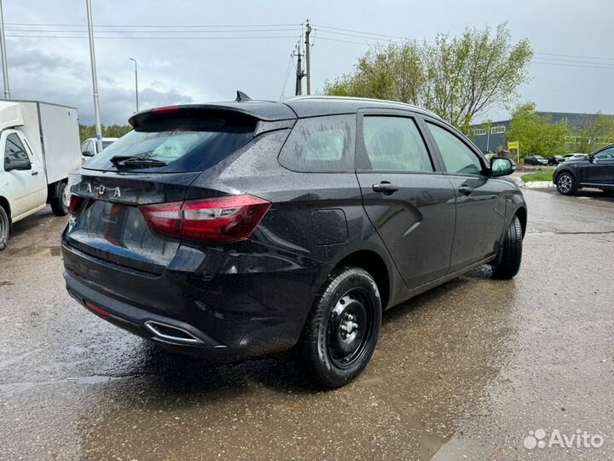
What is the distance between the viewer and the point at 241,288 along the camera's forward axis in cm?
223

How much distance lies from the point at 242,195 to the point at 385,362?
1.71 metres

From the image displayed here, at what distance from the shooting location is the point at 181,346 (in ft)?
7.51

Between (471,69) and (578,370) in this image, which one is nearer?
(578,370)

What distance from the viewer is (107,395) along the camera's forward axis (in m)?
2.78

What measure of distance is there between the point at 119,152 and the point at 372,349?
2077 millimetres

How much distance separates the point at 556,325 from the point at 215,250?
3140mm

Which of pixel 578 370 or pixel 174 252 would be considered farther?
pixel 578 370

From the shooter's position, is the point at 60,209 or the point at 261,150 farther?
the point at 60,209

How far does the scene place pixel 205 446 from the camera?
7.55ft

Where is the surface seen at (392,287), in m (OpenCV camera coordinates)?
(0.60, 0.40, 3.16)

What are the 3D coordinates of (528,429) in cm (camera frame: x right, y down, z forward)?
(120, 108, 245)

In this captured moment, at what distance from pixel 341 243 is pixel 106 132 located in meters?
47.5

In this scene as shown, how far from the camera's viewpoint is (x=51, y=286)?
497 centimetres

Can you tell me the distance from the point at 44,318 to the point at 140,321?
226cm

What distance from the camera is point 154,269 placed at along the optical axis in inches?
89.7

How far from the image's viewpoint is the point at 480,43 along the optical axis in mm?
25828

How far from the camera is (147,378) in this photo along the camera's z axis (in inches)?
118

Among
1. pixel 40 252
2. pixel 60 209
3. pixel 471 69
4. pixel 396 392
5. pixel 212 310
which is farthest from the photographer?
pixel 471 69

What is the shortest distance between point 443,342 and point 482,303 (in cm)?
107

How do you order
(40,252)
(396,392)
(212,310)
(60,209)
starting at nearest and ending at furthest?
(212,310) → (396,392) → (40,252) → (60,209)

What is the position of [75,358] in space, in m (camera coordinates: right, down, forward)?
(-1.67, 0.93, 3.28)

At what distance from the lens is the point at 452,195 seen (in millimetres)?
3680
